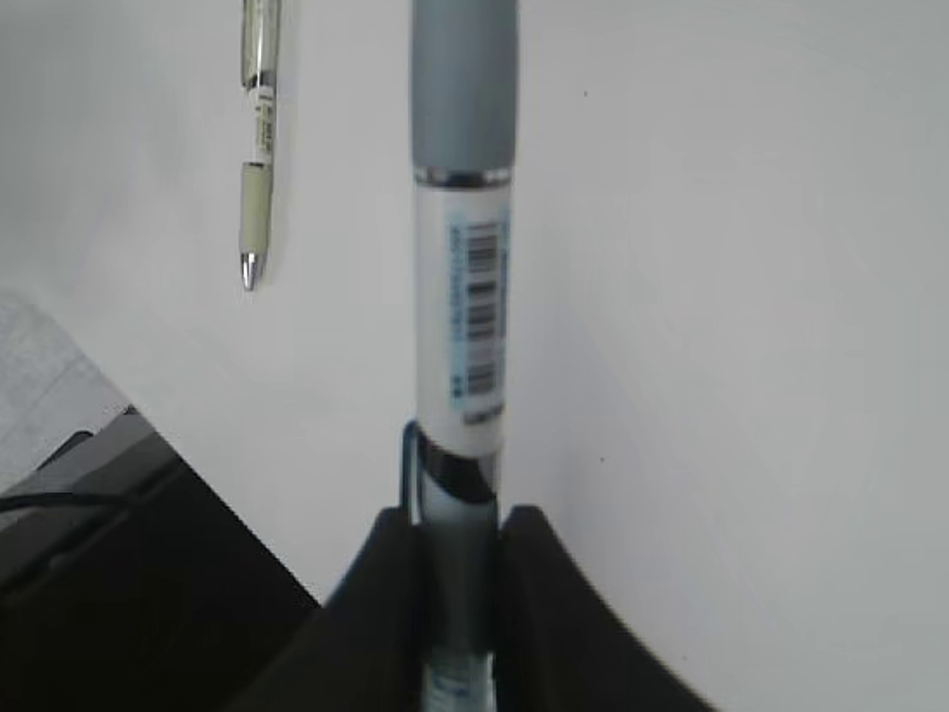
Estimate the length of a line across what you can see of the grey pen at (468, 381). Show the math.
Actual span ≈ 1.0 cm
Endpoints: (417, 381), (503, 381)
Span in pixels = 503 - 417 = 86 px
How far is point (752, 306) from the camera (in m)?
0.356
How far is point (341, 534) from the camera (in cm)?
37.7
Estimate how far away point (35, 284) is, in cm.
39.1
